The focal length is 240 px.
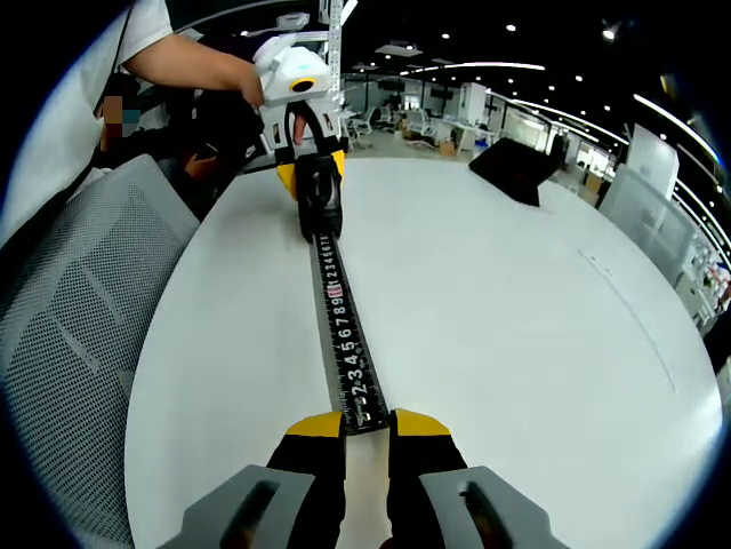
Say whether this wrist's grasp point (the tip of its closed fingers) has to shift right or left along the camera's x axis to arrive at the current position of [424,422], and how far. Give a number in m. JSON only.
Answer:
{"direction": "right", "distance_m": 0.020}

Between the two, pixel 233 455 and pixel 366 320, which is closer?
pixel 233 455

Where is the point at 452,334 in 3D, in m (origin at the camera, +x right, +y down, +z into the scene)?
(0.062, 0.033, 0.171)

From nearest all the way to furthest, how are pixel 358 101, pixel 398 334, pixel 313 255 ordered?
1. pixel 398 334
2. pixel 313 255
3. pixel 358 101

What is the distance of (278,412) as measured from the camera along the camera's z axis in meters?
0.124

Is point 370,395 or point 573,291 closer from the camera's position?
point 370,395

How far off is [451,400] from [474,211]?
295mm

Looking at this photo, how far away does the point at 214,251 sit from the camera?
0.246 metres

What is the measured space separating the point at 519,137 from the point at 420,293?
606.7 centimetres

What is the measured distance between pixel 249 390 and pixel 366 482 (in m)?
0.091

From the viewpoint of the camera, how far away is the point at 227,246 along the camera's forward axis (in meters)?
0.252

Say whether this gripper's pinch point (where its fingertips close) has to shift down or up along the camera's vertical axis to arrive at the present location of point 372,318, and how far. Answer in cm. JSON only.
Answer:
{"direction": "up", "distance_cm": 4.0}

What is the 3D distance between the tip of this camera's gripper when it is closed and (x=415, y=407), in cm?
2.6

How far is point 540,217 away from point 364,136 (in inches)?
179.19

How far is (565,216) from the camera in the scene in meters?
0.380

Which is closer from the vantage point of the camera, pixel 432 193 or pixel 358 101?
pixel 432 193

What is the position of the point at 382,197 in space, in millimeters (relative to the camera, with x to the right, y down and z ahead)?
(19, -140, 347)

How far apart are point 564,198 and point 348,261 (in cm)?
69.0

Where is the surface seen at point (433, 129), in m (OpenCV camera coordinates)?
(1.166, -2.922, 3.605)

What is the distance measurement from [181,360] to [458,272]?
257 millimetres

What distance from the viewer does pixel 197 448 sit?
0.313ft

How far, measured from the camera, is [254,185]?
1.335 ft

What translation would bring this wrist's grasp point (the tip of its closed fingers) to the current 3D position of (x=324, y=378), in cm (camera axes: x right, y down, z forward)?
(-3.2, -0.6, 2.0)

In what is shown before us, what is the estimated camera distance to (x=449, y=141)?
3.507 metres

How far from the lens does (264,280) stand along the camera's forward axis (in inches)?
8.25

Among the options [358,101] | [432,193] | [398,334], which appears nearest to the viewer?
[398,334]

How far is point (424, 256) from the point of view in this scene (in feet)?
0.788
